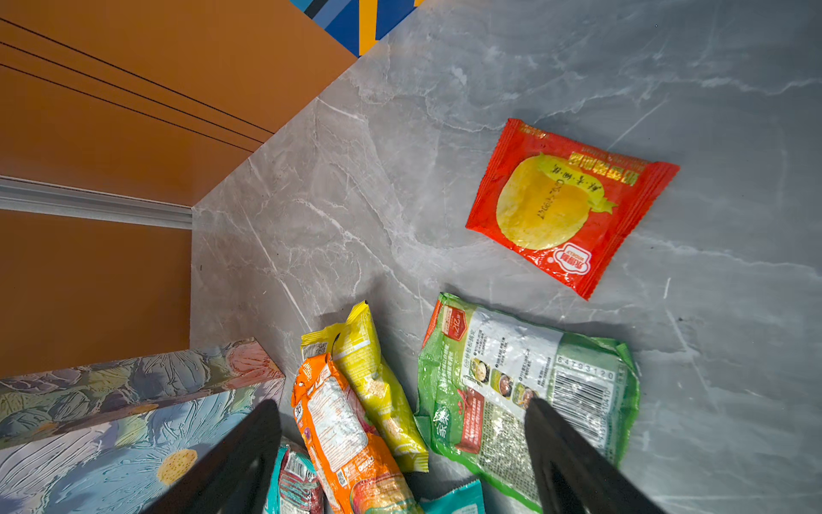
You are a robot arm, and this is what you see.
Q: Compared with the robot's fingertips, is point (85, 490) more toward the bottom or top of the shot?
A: Point (85, 490) is closer to the bottom edge than the robot's fingertips.
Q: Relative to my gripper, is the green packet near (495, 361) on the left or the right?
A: Right, I think.
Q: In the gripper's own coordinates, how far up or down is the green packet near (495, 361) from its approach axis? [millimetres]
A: Shift 74 mm down.
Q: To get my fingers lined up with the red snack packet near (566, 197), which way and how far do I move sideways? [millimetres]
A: Around 107 mm to the right.
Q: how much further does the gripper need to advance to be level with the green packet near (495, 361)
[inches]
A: Roughly 3.7 in ahead of the tips.
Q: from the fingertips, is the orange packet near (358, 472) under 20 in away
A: yes
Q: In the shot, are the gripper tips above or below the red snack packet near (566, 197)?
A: The gripper tips appear below the red snack packet near (566, 197) in the shot.
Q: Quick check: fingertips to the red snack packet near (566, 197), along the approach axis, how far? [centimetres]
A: Around 12.3 cm to go.
